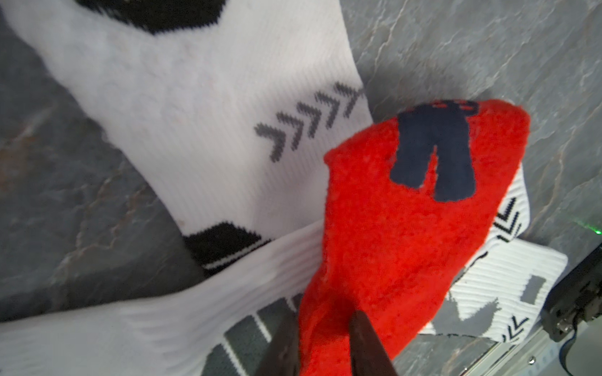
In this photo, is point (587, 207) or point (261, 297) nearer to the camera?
point (261, 297)

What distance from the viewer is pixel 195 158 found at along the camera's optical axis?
86 millimetres

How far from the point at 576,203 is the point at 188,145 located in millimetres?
267

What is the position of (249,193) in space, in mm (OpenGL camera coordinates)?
(-19, -2, -96)

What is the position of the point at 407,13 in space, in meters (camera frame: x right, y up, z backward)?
(0.044, 0.067, -0.096)

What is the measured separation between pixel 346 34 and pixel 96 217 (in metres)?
0.110

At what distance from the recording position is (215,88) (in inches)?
3.23

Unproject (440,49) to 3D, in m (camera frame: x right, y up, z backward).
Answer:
(0.063, 0.058, -0.104)

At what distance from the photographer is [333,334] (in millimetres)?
88

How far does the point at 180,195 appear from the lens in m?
0.089

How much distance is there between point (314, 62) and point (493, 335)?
0.221m

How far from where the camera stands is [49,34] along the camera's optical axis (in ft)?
0.218

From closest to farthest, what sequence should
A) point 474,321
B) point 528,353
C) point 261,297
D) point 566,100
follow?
point 261,297 < point 566,100 < point 474,321 < point 528,353

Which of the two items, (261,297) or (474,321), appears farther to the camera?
(474,321)

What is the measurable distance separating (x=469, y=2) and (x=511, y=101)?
57 millimetres

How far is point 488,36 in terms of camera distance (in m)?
0.108

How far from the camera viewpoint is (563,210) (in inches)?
6.64

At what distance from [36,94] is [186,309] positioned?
77 millimetres

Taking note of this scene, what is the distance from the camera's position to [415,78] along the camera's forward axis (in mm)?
105

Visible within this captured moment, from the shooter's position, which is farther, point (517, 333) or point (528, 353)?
point (528, 353)

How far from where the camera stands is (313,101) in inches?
3.81

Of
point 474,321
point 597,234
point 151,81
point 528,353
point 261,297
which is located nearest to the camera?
point 151,81

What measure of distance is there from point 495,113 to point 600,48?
0.127 m
